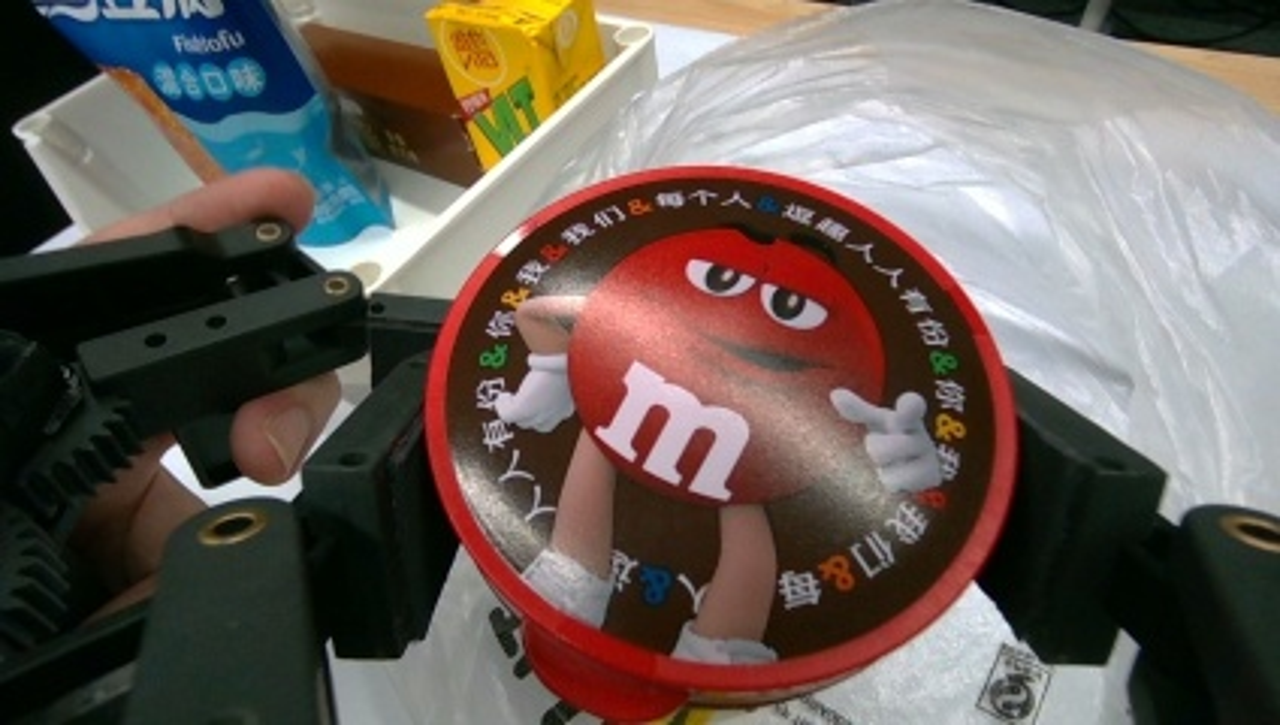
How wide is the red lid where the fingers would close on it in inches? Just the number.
2.1
